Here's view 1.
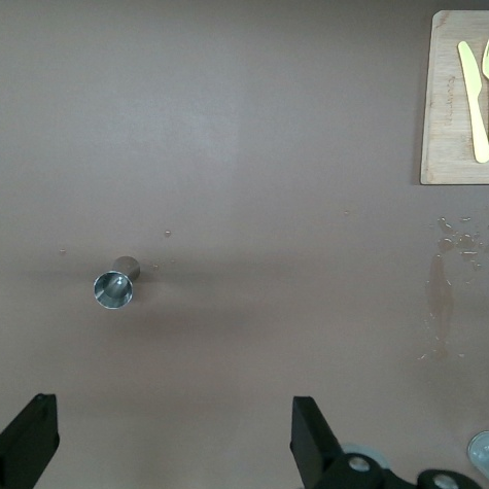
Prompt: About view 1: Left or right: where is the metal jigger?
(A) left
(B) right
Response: (A)

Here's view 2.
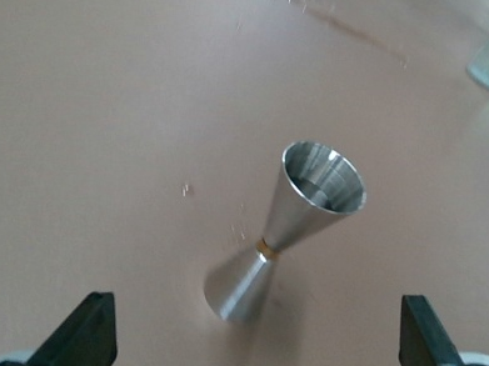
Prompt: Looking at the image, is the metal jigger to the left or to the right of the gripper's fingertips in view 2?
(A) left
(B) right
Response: (B)

